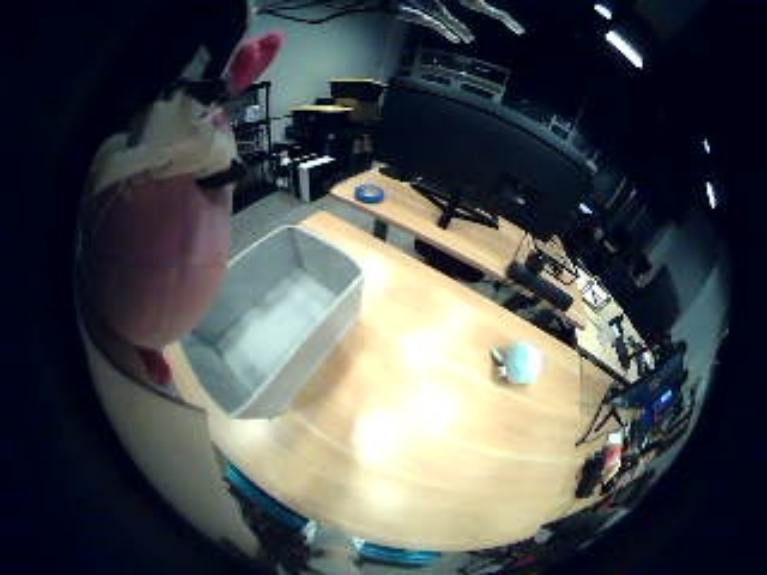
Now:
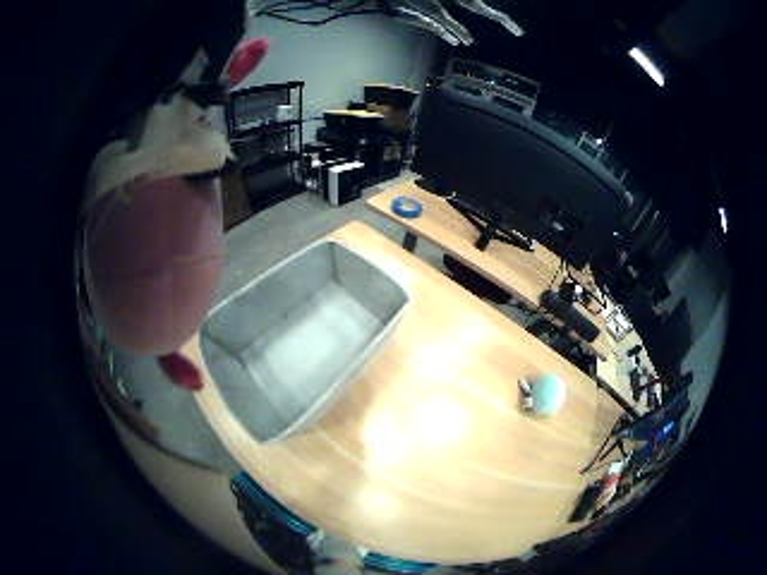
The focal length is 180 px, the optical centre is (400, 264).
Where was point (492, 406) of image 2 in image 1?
[464, 377]
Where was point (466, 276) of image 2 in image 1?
[439, 260]
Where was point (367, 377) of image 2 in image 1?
[334, 355]
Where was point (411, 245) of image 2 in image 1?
[382, 233]
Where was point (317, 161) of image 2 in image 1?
[287, 159]
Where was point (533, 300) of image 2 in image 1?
[501, 274]
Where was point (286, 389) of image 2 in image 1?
[259, 372]
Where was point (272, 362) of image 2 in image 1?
[245, 349]
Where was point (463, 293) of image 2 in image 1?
[428, 270]
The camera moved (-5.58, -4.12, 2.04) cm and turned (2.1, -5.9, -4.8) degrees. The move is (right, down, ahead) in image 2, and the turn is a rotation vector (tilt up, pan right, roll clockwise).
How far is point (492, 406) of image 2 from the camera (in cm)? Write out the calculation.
Same point in image 1: (464, 377)
Lens distortion: too large to triangulate
Depth by eye: about 33.8 cm
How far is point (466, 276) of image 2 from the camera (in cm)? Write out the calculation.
Same point in image 1: (439, 260)
Lens distortion: small
With the camera's turn undone = (439, 260) rotated by (-2.1, 5.9, 4.8) degrees = (459, 271)
Shift in x = 459 - 466 = -7 px, too small to triangulate
Depth by eye: about 98.6 cm
